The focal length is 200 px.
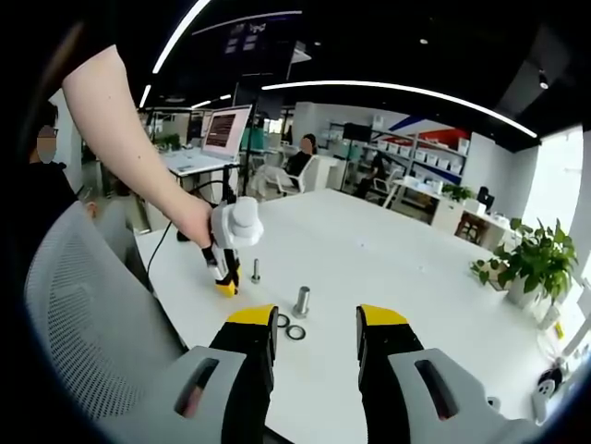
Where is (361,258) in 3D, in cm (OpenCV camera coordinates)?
(15.5, 11.5, 56.7)

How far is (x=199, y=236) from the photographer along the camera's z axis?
0.855 ft

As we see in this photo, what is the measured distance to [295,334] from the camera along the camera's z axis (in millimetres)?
295

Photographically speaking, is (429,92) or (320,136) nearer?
(429,92)

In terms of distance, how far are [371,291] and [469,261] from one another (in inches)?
24.04

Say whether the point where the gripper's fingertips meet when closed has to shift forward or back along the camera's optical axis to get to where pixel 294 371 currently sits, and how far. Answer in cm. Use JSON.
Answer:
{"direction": "forward", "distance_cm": 9.9}

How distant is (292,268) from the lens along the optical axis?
0.470 m

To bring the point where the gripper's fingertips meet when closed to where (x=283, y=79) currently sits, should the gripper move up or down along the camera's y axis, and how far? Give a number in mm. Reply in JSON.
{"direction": "up", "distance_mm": 579}

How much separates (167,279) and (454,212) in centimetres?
298.9

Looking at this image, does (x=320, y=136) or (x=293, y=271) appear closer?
(x=293, y=271)

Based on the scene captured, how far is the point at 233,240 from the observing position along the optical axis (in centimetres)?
26.5

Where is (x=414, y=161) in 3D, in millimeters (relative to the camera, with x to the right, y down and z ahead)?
(2601, -1471, 4224)

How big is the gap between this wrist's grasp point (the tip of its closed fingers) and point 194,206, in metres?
0.235

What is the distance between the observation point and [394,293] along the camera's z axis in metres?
0.431

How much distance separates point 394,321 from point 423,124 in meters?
5.544

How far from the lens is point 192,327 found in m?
0.251

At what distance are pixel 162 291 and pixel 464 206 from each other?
3.244 m

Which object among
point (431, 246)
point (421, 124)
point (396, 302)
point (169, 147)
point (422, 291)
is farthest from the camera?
point (421, 124)

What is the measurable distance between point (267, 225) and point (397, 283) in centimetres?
45.9

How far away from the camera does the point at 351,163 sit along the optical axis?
4.065m

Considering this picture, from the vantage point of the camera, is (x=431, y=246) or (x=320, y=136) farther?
(x=320, y=136)

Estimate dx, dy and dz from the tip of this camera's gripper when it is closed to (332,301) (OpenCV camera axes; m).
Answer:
(0.037, 0.116, 0.260)

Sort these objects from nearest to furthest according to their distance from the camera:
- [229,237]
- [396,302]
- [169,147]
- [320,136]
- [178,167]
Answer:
[229,237]
[396,302]
[178,167]
[169,147]
[320,136]

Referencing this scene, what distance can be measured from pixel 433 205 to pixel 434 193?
4.991 ft

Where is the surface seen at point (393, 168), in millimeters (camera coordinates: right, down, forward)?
(2132, -1309, 4523)

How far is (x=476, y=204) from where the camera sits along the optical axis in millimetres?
2029

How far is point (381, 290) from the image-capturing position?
1.433 feet
